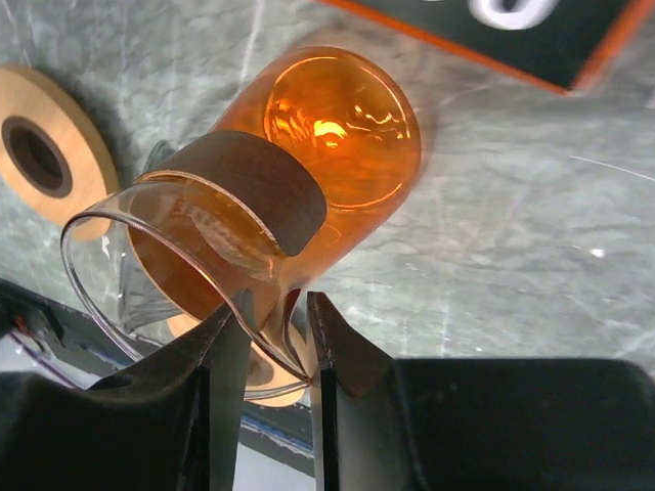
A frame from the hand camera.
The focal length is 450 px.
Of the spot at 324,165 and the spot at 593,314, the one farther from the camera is the spot at 593,314.
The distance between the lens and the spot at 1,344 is six hundred twenty-eight millimetres.
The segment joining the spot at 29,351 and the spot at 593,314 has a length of six hundred eighty-eight millimetres.
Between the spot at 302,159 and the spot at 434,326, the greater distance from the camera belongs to the spot at 434,326.
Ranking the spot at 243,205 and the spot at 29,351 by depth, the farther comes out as the spot at 29,351.
